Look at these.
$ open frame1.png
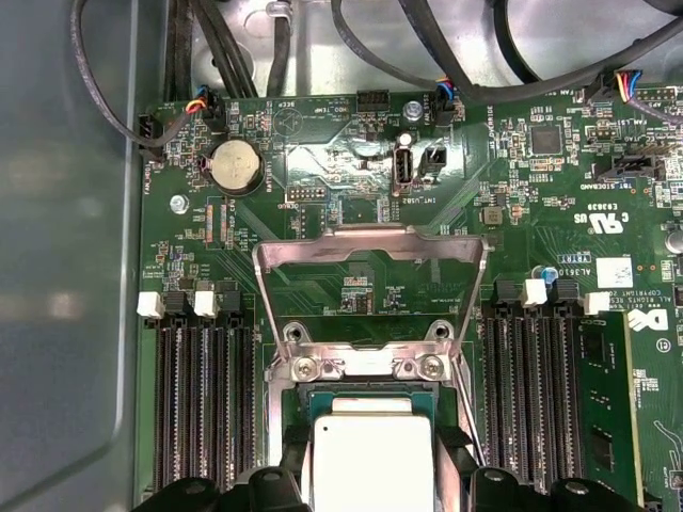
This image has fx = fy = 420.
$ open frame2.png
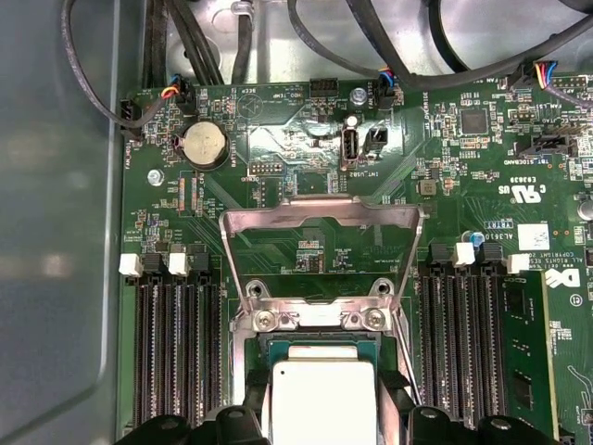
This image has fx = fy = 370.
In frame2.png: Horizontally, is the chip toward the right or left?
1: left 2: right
2
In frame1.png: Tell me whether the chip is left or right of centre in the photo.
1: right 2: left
1
